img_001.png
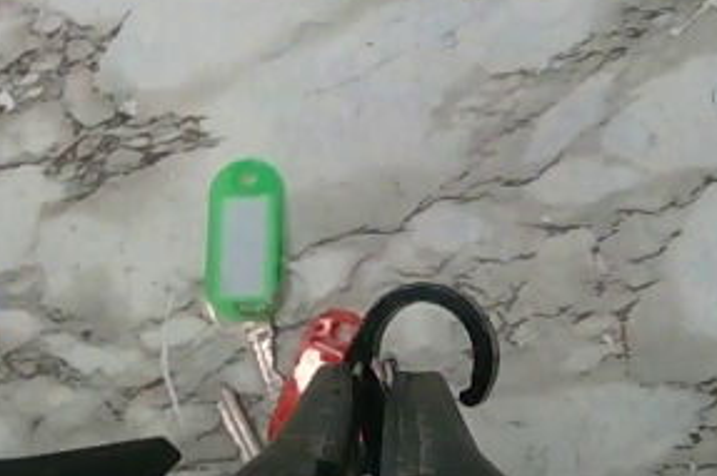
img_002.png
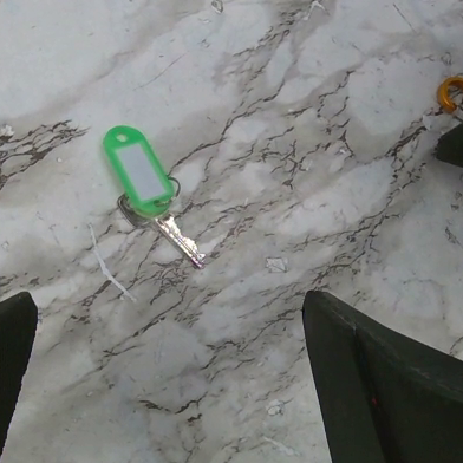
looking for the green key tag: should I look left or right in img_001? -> left
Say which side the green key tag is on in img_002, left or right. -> left
